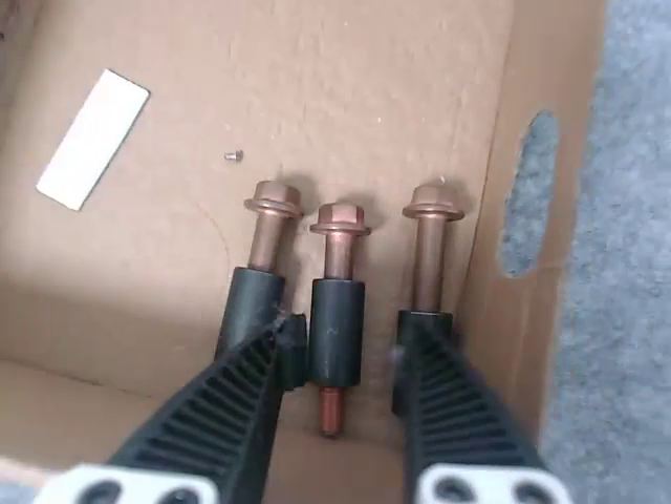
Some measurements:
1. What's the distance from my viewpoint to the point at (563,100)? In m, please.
about 0.128 m
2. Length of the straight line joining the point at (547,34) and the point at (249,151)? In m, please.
about 0.106 m
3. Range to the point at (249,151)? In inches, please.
about 6.9 in
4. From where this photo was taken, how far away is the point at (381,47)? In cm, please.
about 18.1 cm
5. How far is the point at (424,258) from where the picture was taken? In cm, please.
about 16.1 cm
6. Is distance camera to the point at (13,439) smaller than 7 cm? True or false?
false
